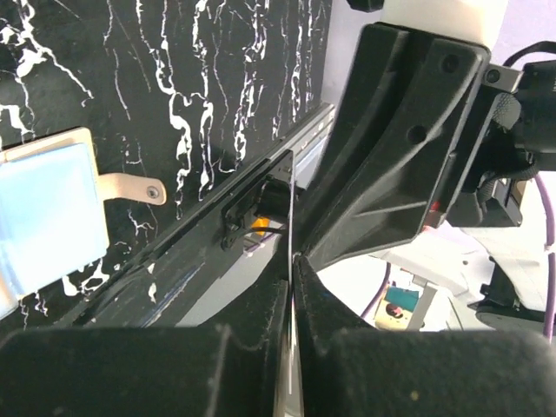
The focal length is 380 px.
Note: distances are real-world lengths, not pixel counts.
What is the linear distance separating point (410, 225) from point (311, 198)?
0.06m

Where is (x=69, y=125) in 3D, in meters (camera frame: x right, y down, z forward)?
(-0.140, -0.056, 0.258)

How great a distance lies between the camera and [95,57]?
0.848 ft

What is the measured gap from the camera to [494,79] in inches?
6.61

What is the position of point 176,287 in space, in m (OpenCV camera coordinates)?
(-0.120, 0.094, 0.452)

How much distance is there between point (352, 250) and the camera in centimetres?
18.3

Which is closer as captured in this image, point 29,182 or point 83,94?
point 29,182

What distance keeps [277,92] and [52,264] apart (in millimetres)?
360

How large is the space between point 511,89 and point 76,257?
29.7 cm

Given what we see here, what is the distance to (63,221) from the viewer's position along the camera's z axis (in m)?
0.27

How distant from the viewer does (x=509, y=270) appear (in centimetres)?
38.1

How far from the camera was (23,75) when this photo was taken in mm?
222

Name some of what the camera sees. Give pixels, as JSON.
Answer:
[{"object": "thin card", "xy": [291, 208]}]

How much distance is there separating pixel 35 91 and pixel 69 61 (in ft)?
0.10

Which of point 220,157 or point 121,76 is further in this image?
point 220,157

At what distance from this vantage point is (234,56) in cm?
40.5

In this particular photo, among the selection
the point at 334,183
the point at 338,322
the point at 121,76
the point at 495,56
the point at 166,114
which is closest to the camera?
the point at 338,322

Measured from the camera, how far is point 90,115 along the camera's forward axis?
10.65 inches
